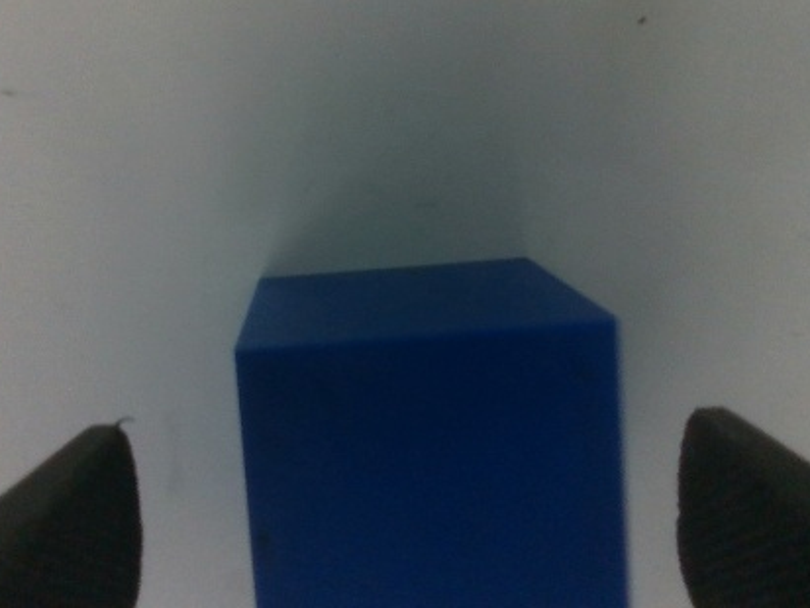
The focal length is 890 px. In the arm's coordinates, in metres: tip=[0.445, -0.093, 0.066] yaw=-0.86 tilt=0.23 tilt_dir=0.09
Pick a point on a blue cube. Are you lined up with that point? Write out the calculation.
Blue cube: at (428, 432)
Going straight down, the gripper lands at: (402, 471)
Gap right in the picture ≈ 0.004 m
Gap up in the picture ≈ 0.005 m
Picture right, in the arm's axes = (cos(yaw), sin(yaw)) = (cos(-0.86), sin(-0.86)) = (0.652, -0.758)
Picture up, in the arm's axes = (-sin(yaw), cos(yaw)) = (0.758, 0.652)
Move = gap right × picture right + gap up × picture up = 0.004 × (0.652, -0.758) + 0.005 × (0.758, 0.652) = (0.006, 0.000) m
Goal = tip + move = (0.445, -0.093) + (0.006, 0.000) = (0.451, -0.093) m
Length of the move = √(0.006² + 0.000²) = 0.006 m
Lined up (within 0.02 m)? 0.006 < 0.02, so yes
